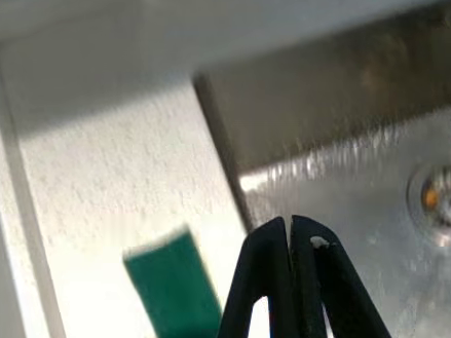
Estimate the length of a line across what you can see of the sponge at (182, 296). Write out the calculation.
Physical span ≈ 5.2 cm
Endpoints: (145, 313), (212, 283)
Apparent span = √((212 − 145)² + (313 − 283)²) = 73 px
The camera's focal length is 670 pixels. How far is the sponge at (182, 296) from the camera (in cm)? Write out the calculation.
Distance from the camera = focal length × physical span / apparent span = 670 × 5.2 / 73 = 47.7 cm
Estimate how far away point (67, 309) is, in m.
0.50
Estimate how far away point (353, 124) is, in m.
0.73
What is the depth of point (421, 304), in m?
0.71
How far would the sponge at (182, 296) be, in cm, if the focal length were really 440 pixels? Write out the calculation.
Distance from the camera = focal length × physical span / apparent span = 440 × 5.2 / 73 = 31.3 cm
